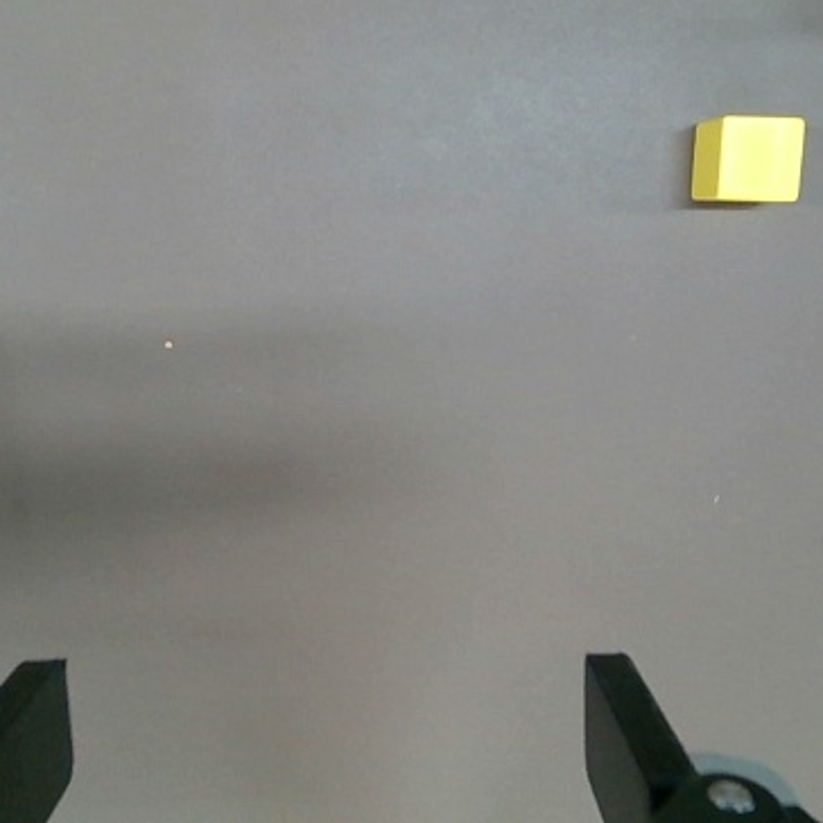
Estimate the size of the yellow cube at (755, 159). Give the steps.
Real span ~ 6.2 cm
Endpoints: (695, 156), (801, 162)
Span in pixels = sqrt((801 - 695)**2 + (162 - 156)**2) = 106 px
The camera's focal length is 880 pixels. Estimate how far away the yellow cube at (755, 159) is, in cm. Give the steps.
Distance = focal length * real span / span in pixels = 880 * 6.2 / 106 = 51.5 cm
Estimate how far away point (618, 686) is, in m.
0.14
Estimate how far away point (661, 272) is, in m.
0.58
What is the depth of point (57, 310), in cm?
58.9
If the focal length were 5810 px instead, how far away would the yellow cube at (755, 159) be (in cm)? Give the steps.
Distance = focal length * real span / span in pixels = 5810 * 6.2 / 106 = 339.8 cm
